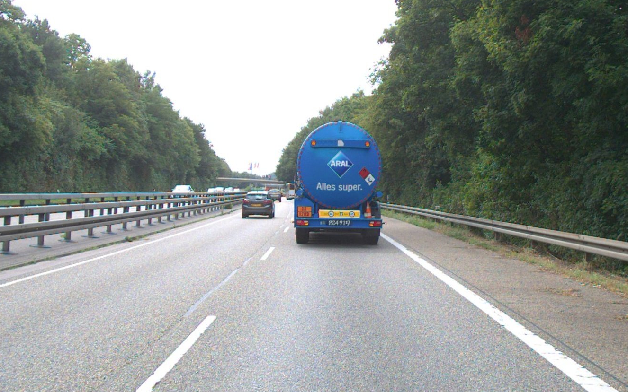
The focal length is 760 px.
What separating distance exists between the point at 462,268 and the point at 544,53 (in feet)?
24.4

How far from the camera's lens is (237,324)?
8.99 m

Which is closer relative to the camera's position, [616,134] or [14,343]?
[14,343]

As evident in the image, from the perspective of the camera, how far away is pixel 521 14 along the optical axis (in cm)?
2116

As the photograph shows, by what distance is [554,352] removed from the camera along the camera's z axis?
293 inches

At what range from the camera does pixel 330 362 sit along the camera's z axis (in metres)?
6.97

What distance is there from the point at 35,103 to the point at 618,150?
173ft

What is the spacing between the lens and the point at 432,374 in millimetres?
6513

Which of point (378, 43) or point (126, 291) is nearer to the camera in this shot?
point (126, 291)

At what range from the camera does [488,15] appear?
2175 centimetres

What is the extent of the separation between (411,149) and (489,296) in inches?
1735

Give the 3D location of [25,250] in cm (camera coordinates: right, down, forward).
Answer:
(-650, 118, 1764)

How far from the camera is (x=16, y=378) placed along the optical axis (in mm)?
6316

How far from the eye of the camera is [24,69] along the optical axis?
5163 cm

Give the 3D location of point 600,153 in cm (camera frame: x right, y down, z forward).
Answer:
(818, -114, 2146)

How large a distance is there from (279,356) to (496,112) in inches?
934

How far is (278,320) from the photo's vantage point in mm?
9135

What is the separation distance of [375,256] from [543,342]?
10250mm

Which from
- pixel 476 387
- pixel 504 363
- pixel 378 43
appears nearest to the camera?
pixel 476 387

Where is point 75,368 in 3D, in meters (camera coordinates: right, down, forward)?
(-2.06, 1.42, 6.71)

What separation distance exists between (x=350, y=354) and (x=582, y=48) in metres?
14.9

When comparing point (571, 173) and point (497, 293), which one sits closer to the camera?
point (497, 293)

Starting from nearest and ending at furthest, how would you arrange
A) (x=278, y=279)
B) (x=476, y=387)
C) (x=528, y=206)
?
1. (x=476, y=387)
2. (x=278, y=279)
3. (x=528, y=206)
